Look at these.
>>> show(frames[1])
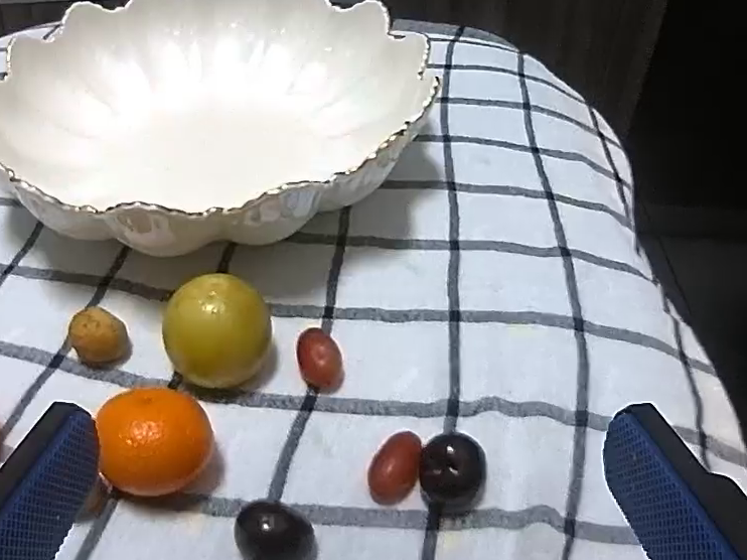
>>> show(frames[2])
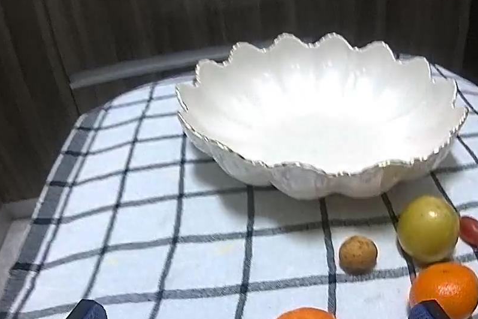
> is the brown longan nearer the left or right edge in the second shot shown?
right
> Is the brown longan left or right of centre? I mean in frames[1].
left
